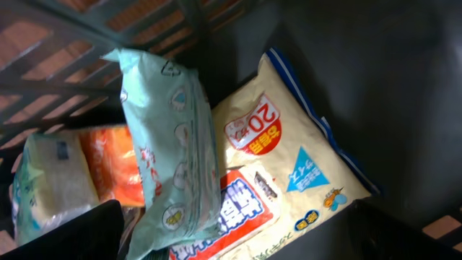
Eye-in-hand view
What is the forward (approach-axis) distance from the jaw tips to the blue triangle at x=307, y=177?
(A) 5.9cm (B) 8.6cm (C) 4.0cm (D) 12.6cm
A
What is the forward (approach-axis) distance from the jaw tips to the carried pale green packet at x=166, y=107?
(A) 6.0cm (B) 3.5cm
B
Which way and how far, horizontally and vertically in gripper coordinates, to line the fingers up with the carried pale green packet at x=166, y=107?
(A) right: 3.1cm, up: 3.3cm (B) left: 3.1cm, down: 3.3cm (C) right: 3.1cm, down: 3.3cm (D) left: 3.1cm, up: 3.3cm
D
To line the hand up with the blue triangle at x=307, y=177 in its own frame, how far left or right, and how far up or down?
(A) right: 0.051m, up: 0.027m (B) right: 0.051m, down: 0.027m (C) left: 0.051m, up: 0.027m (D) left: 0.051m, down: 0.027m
B
